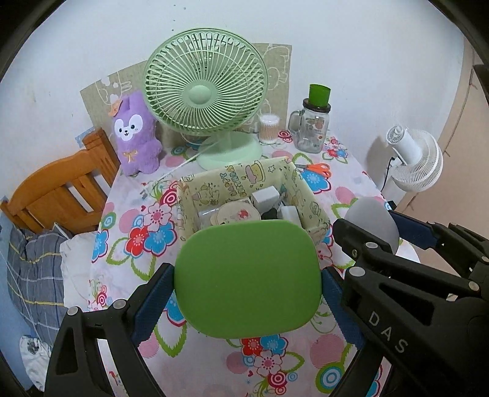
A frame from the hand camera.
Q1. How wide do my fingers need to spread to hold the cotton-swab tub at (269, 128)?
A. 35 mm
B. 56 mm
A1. B

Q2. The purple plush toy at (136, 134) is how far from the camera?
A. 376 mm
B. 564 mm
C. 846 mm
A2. A

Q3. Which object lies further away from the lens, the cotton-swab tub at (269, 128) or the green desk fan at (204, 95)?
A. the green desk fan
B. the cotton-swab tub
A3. B

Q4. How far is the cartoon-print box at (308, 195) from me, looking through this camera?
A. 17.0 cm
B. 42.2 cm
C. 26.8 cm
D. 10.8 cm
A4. C

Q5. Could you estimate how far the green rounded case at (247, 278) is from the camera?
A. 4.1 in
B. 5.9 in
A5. A

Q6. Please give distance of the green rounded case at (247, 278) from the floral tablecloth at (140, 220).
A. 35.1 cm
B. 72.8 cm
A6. A

